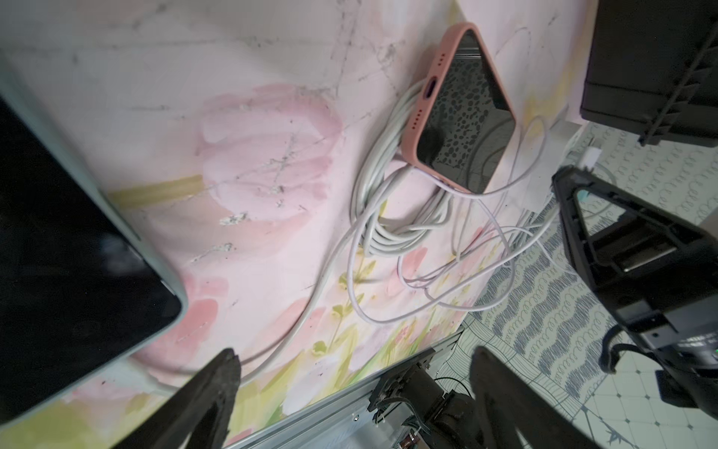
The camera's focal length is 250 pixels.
How far is point (x=246, y=317) away from point (x=399, y=206)?
(A) 5.3 in (B) 3.2 in
Answer:
A
Nearer to camera: point (x=442, y=104), or point (x=508, y=205)?
(A) point (x=508, y=205) (B) point (x=442, y=104)
Answer:
B
what is distance of point (x=246, y=317) to the camera
(A) 12.3 in (B) 6.1 in (C) 24.7 in
Answer:
B
Distance between point (x=485, y=398) and point (x=508, y=205) please
(A) 68.1 in (B) 33.4 in (C) 8.0 in (D) 16.4 in
Answer:
D
Point (x=442, y=104) to point (x=364, y=381), how far?
(A) 22.2 in (B) 13.6 in (C) 36.3 in
Answer:
B
Work out whether point (x=364, y=381) or point (x=386, y=64) is the more distant one.
(A) point (x=386, y=64) (B) point (x=364, y=381)
Answer:
B
